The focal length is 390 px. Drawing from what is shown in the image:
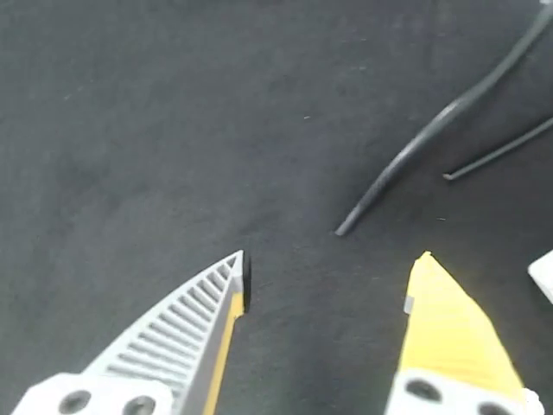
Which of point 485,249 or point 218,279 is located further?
point 485,249

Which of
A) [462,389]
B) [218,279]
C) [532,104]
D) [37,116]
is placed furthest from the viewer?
[37,116]

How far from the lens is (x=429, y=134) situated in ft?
0.514

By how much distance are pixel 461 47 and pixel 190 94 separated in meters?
0.119

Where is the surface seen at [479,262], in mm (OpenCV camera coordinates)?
(98, 27, 181)

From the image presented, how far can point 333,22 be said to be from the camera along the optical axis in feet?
0.557

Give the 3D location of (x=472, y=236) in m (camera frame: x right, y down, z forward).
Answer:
(0.093, 0.015, 0.179)

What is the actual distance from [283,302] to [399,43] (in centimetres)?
12.9

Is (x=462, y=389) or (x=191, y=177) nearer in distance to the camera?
(x=462, y=389)

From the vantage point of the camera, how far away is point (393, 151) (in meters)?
0.176

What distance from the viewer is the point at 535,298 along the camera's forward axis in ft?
0.596

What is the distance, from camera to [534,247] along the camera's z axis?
0.178m

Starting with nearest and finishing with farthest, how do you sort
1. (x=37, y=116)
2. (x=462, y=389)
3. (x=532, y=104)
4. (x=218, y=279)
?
(x=462, y=389) → (x=218, y=279) → (x=532, y=104) → (x=37, y=116)

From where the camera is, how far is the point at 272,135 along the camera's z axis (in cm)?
18.0

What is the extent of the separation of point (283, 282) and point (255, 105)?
0.280 feet

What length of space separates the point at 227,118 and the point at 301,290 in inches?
3.53

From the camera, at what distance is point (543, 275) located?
16.8cm

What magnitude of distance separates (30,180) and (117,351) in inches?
5.74

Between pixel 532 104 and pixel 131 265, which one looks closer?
pixel 532 104

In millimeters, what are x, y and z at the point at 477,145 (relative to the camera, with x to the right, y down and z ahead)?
(92, -25, 172)

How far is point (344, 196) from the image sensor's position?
0.596ft

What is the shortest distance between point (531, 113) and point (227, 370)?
185mm

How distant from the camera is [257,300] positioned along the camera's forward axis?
195 millimetres
